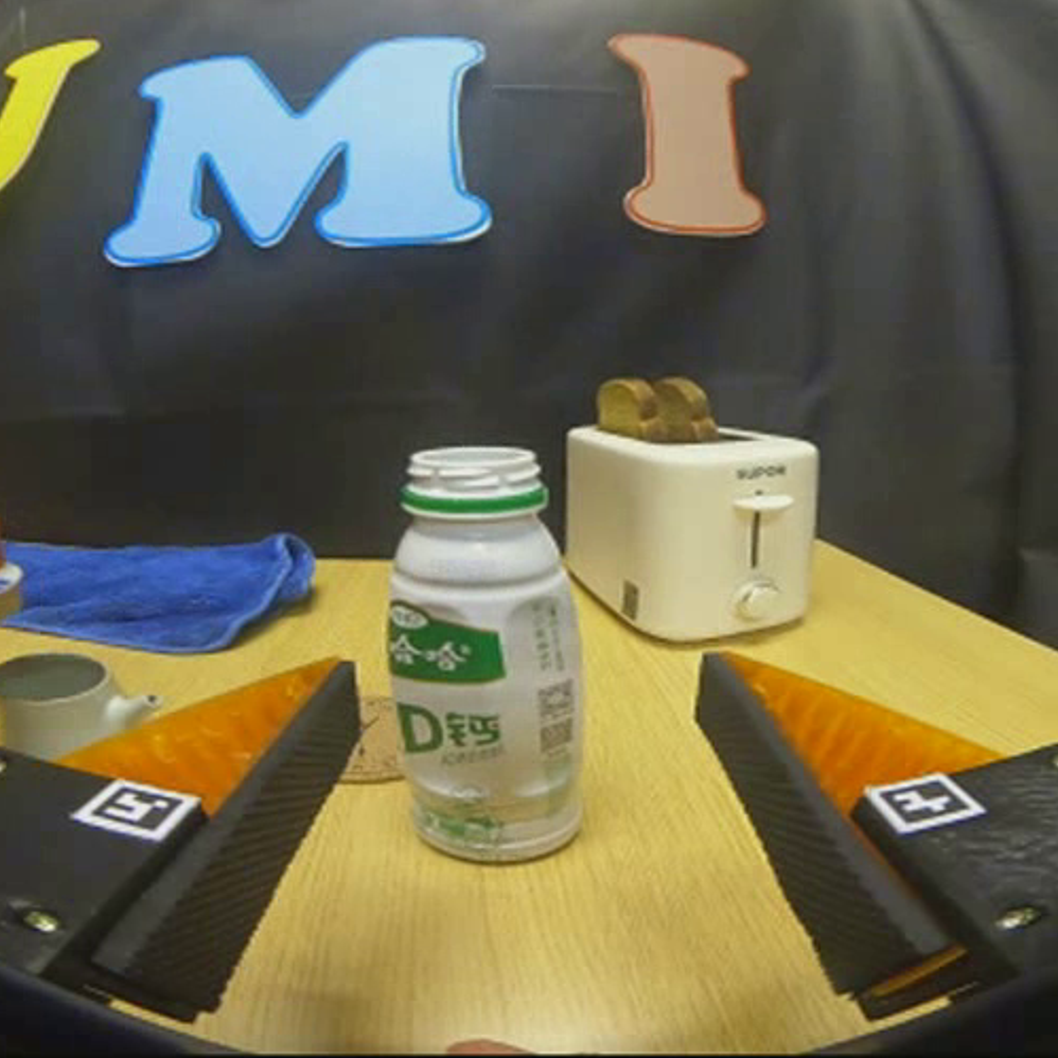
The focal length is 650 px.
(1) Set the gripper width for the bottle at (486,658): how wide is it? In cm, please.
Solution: 5.9 centimetres.
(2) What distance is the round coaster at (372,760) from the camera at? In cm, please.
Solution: 27.1 centimetres.
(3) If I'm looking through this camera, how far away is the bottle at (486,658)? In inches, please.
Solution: 7.1 inches.
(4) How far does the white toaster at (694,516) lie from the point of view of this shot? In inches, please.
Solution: 14.9 inches.
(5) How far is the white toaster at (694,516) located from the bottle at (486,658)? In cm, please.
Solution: 23.6 centimetres.
